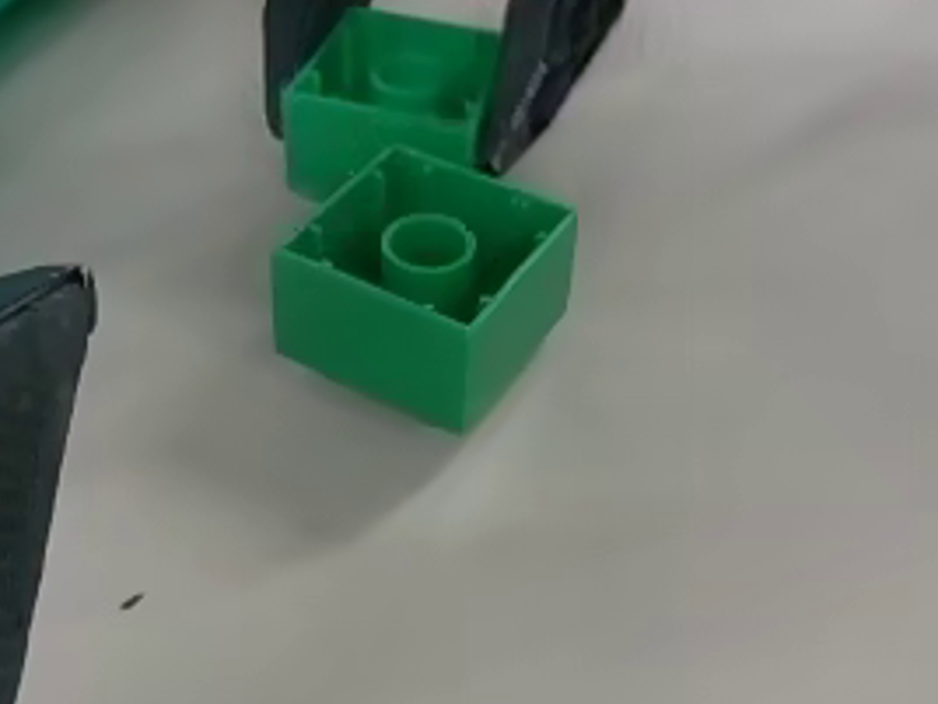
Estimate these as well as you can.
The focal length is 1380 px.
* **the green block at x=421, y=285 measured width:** 3.8 centimetres
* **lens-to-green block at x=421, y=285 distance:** 18.7 centimetres
